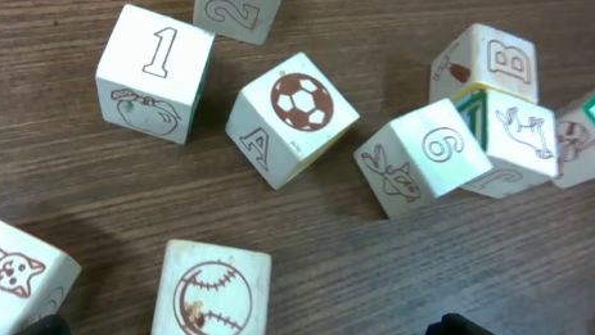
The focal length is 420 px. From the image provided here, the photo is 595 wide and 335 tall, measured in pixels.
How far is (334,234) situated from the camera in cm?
15.8

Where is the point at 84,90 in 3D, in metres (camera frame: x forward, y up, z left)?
(0.147, 0.028, 0.078)

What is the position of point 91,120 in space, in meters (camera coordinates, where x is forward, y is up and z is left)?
(0.144, 0.017, 0.074)

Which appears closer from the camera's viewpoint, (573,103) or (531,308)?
(531,308)

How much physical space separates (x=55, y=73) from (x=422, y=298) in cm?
15.9

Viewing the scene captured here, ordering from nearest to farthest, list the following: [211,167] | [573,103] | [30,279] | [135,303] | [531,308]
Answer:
[30,279] < [135,303] < [211,167] < [531,308] < [573,103]

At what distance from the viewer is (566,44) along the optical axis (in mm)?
248

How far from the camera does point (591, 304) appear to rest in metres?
0.186

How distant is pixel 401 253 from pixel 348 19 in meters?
0.110

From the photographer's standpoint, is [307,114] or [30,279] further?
[307,114]

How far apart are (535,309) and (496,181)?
0.055 metres

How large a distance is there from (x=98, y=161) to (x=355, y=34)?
0.418 feet

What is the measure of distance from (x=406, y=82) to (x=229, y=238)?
0.111m

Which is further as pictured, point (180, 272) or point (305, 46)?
point (305, 46)

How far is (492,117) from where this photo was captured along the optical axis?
0.535 feet

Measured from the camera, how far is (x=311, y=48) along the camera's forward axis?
188mm

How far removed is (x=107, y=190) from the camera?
0.136 metres

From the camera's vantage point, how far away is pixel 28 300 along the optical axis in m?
0.093

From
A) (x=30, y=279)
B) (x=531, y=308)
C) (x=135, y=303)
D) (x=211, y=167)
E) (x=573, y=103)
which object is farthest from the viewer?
(x=573, y=103)

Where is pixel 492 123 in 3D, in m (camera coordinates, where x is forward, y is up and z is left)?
(0.162, 0.016, -0.071)

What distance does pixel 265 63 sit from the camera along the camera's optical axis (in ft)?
0.579

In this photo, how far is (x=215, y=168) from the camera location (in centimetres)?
15.2
